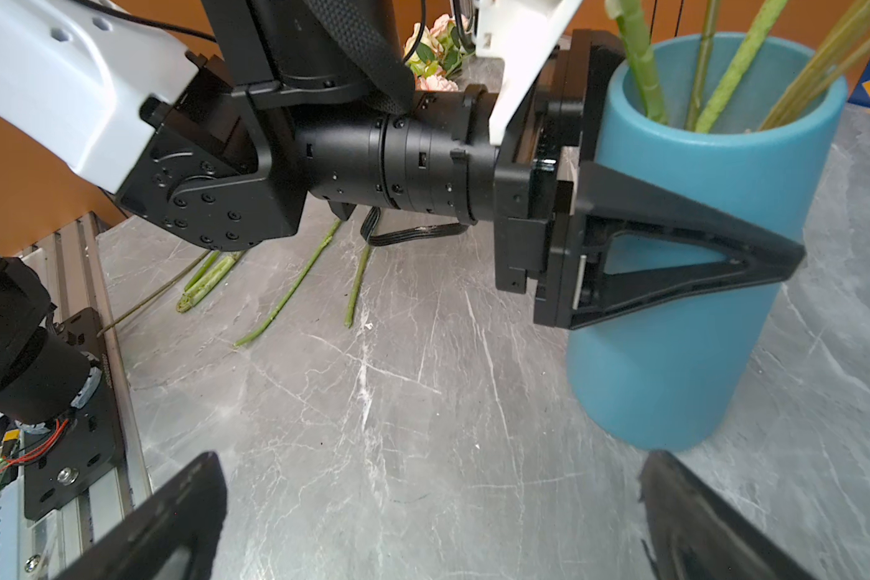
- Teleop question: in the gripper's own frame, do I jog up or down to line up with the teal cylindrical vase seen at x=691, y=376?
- Down
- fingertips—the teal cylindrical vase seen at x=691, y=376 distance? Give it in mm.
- Approx. 176 mm
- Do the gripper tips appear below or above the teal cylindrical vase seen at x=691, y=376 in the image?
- Below
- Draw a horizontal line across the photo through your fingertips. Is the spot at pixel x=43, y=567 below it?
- Yes
